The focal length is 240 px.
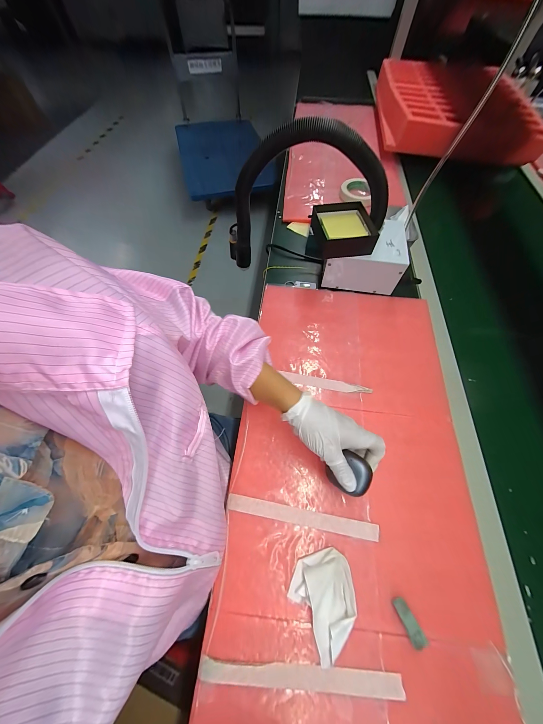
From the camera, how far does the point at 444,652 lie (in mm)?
270

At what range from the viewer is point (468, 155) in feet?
2.58

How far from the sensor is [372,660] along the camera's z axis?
0.876 feet

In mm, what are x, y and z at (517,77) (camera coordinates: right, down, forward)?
(939, -1086, 905)

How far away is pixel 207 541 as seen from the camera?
226 millimetres

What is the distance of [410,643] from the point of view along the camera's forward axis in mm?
272

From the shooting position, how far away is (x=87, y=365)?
14.2cm

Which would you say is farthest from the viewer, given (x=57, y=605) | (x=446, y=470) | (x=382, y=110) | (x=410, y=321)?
(x=382, y=110)

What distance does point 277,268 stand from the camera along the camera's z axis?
1.875 ft

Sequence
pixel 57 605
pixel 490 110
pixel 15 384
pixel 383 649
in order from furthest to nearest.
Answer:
pixel 490 110 > pixel 383 649 > pixel 57 605 > pixel 15 384

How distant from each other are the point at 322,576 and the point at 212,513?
0.17 m

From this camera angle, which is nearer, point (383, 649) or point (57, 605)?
point (57, 605)

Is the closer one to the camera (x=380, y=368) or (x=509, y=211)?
(x=380, y=368)

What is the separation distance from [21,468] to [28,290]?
0.10 meters

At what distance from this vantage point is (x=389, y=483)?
0.36 metres

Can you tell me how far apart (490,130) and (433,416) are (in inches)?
36.27

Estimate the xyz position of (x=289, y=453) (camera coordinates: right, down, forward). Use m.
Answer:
(0.028, 0.143, 0.369)

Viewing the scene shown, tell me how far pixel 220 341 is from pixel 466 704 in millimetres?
486

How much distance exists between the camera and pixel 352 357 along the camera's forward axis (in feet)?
1.46

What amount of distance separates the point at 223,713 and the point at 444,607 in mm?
273

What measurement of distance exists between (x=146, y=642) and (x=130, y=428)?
162 mm

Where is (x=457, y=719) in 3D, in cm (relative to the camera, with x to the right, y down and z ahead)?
(19.1, 36.8, 24.4)

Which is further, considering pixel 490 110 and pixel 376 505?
pixel 490 110
